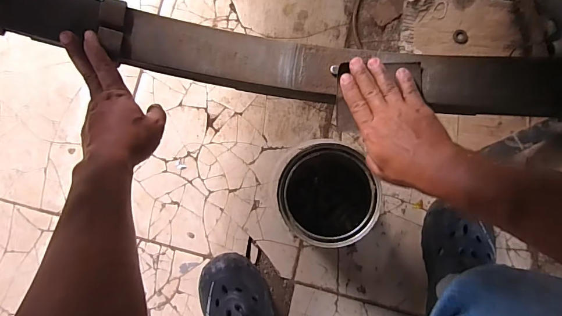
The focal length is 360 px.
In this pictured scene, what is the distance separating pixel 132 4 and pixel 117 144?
20.99 inches

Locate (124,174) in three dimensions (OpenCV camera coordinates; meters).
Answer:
(-0.152, 0.016, 0.349)

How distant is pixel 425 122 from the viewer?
384mm

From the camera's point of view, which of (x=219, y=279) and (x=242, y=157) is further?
(x=242, y=157)

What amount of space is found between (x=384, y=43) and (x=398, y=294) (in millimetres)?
478

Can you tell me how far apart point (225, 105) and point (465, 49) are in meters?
0.486

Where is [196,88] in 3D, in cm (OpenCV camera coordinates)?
(-17.6, -14.5, 74.6)

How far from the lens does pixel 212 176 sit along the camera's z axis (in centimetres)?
71.3

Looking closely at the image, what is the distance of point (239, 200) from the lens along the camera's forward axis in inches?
27.46

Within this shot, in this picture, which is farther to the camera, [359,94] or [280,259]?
[280,259]

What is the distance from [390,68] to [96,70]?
341 mm

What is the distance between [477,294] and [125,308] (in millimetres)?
439

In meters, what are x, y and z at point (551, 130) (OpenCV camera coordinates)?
(0.467, -0.047, 0.620)

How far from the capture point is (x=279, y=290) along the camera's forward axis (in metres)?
0.661

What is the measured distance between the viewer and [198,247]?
0.688m

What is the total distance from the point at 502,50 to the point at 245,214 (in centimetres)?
59.3

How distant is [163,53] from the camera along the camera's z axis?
427mm

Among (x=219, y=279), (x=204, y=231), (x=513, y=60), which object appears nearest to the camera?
(x=513, y=60)

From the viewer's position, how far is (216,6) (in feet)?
2.517

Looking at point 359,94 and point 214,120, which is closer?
point 359,94

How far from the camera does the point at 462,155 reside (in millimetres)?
333

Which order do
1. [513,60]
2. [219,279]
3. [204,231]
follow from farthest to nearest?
[204,231], [219,279], [513,60]

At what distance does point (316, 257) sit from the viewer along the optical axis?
2.173ft
